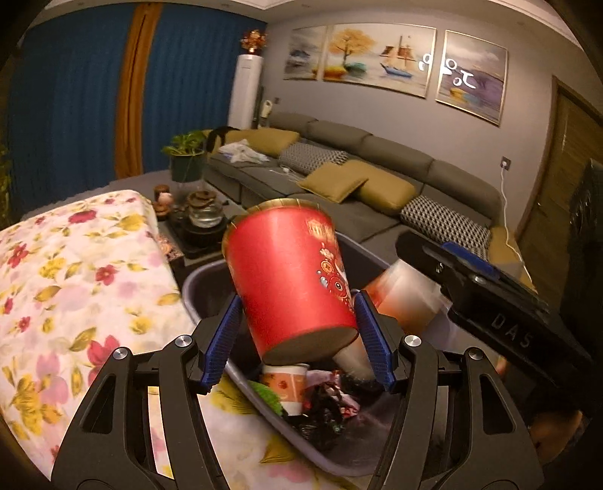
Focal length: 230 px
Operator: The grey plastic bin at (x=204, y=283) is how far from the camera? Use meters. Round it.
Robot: 0.2 meters.
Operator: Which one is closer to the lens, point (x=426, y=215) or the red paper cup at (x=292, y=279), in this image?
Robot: The red paper cup at (x=292, y=279).
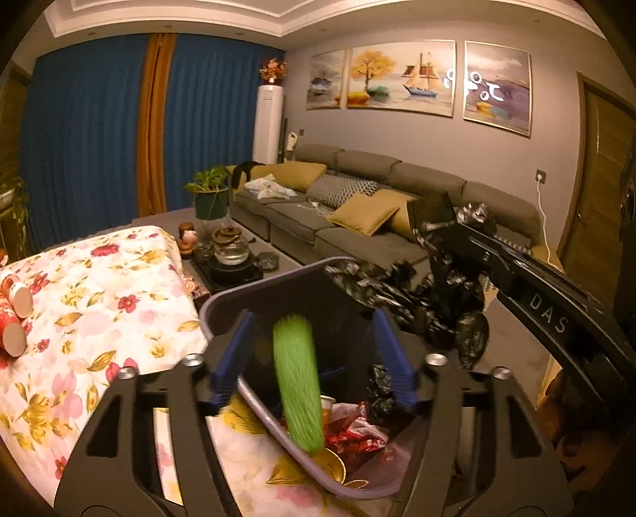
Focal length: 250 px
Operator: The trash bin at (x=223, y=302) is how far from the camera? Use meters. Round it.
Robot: 0.2 meters.
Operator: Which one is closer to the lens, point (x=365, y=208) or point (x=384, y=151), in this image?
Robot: Point (x=365, y=208).
